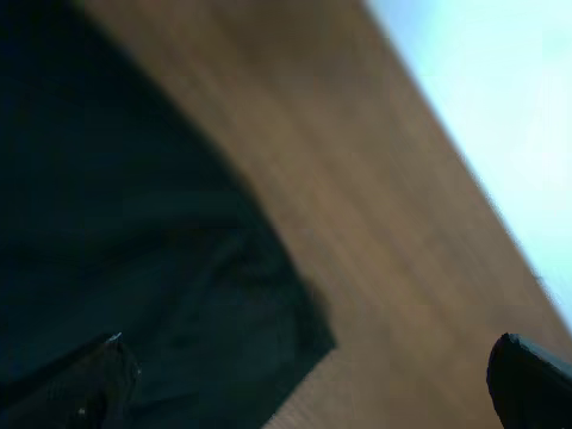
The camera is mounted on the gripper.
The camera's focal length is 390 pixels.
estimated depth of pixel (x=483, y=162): 31.0 cm.
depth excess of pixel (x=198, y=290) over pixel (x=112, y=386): 13.6 cm.
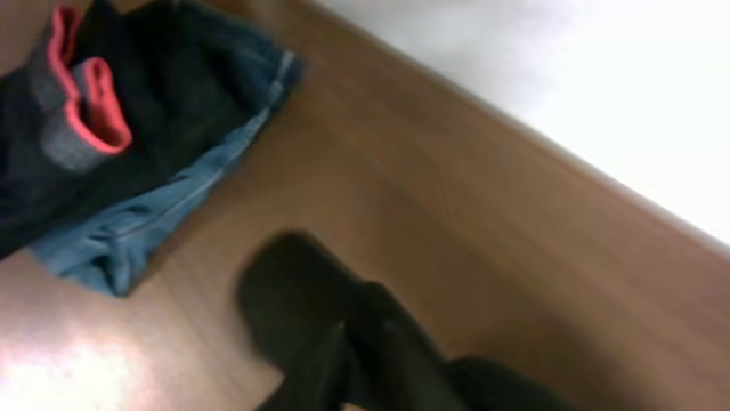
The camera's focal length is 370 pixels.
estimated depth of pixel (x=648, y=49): 26.8 cm.
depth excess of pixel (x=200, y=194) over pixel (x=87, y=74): 9.0 cm.
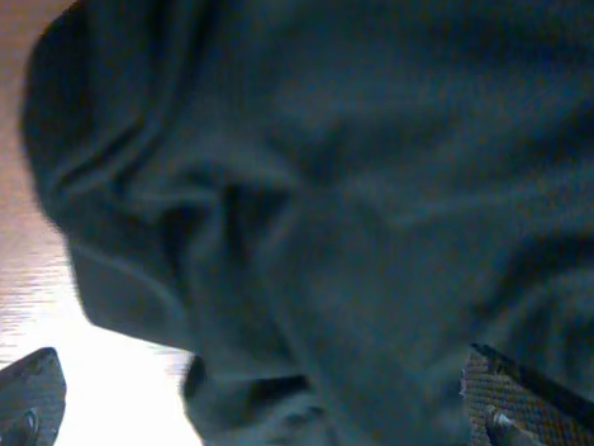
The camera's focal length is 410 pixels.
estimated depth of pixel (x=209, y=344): 21.0 cm.
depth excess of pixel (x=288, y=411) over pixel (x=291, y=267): 3.1 cm.
